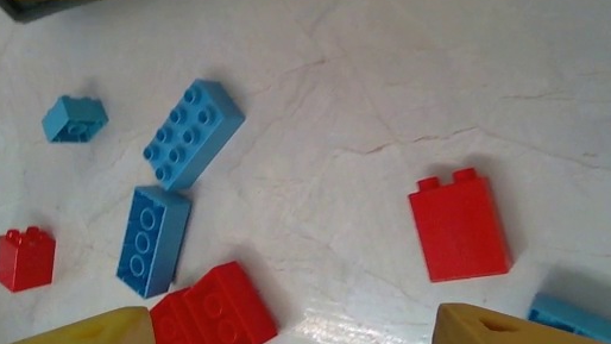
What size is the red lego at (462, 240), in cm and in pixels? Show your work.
Physical size ≈ 3.7 cm
Opposite edges: (448, 185), (472, 276)
Size in the image = √((472 - 448)² + (276 - 185)²) = 94 px
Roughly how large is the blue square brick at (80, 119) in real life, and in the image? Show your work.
Physical size ≈ 4.4 cm
Opposite edges: (43, 119), (107, 119)
Size in the image = 107 - 43 = 64 px
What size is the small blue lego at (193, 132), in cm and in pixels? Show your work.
Physical size ≈ 6.7 cm
Opposite edges: (157, 178), (225, 92)
Size in the image = √((225 - 157)² + (178 - 92)²) = 110 px
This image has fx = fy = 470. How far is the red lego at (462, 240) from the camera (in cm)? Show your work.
Distance from the camera = focal length · physical size / size in the image = 470 · 3.7 / 94 = 18.5 cm
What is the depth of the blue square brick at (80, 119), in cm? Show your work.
Distance from the camera = focal length · physical size / size in the image = 470 · 4.4 / 64 = 32.3 cm
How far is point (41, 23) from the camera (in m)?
0.395
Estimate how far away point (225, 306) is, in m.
0.254
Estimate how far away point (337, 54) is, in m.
0.236
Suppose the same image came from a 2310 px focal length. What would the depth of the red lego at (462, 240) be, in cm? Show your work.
Distance from the camera = focal length · physical size / size in the image = 2310 · 3.7 / 94 = 90.9 cm
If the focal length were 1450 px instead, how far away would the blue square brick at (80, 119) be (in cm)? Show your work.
Distance from the camera = focal length · physical size / size in the image = 1450 · 4.4 / 64 = 99.7 cm
